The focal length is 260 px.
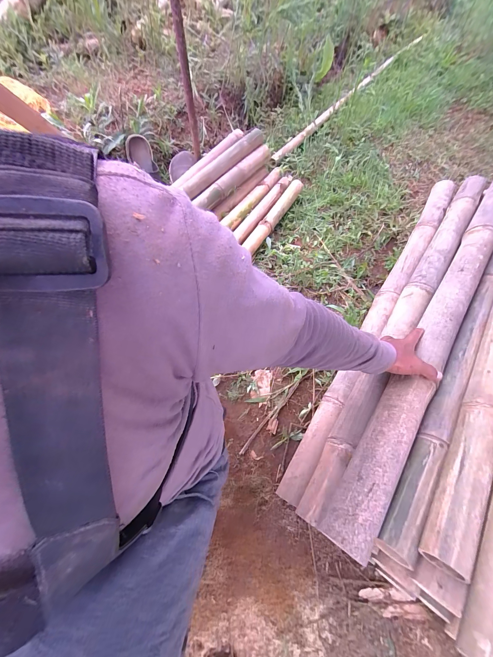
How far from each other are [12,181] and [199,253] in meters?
0.072

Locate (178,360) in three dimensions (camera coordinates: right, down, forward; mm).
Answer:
(-37, 17, 140)

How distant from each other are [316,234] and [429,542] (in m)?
0.877

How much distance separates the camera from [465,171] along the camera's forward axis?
1.269 m

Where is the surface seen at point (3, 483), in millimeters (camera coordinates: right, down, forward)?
(-113, 72, 120)

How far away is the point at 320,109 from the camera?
58.48 inches

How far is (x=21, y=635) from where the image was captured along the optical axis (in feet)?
0.504

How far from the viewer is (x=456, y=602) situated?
34.0 centimetres

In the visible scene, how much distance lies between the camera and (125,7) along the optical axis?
42.86 inches

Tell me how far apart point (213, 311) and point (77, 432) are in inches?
3.37

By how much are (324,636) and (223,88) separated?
1869 millimetres

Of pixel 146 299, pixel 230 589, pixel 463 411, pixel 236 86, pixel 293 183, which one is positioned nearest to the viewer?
pixel 146 299

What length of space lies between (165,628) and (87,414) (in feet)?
0.931

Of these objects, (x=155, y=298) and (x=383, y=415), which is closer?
(x=155, y=298)

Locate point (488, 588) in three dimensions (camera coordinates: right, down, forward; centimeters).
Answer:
(29.4, 31.7, 31.6)

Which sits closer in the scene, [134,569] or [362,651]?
[134,569]

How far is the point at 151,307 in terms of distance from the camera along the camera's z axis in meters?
0.115

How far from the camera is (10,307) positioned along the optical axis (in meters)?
0.099

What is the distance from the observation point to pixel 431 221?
0.905m

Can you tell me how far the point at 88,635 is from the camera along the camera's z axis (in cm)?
21.9

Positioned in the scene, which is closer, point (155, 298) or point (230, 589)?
point (155, 298)

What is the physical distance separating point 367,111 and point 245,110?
2.515 ft

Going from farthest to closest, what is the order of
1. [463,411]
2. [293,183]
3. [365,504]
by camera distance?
1. [293,183]
2. [463,411]
3. [365,504]
